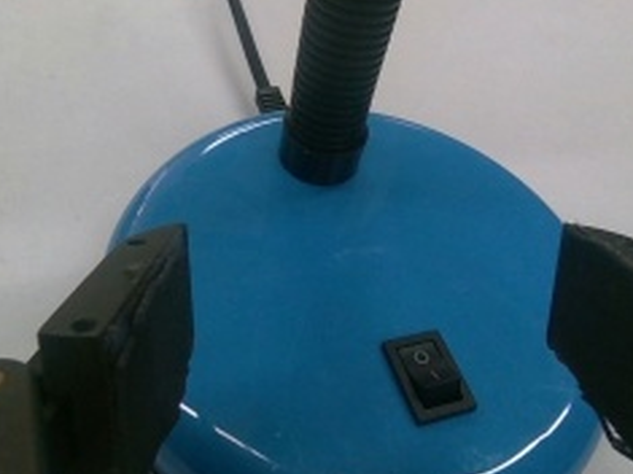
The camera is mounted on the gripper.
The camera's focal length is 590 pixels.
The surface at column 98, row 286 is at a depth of 0.077m.
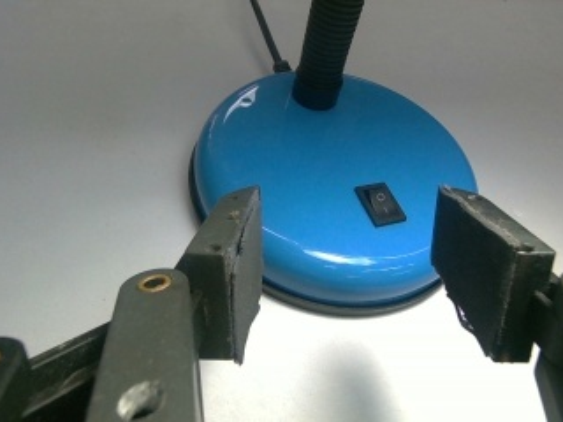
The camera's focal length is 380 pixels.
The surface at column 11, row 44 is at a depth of 0.229m.
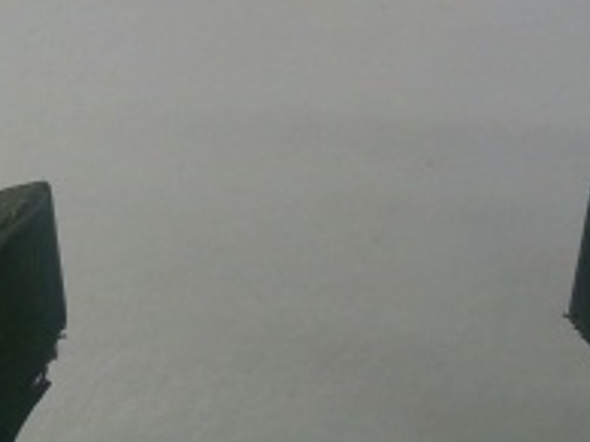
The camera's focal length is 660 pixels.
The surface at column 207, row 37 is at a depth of 0.193m.
